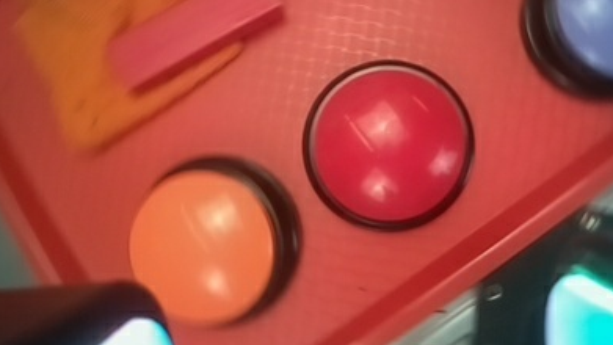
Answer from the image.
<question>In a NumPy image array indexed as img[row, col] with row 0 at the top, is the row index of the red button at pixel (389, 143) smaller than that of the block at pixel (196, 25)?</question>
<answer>No.</answer>
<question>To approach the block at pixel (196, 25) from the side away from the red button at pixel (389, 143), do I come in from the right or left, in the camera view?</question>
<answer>Left.</answer>
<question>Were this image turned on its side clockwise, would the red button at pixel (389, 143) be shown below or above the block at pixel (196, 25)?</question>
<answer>Below.</answer>
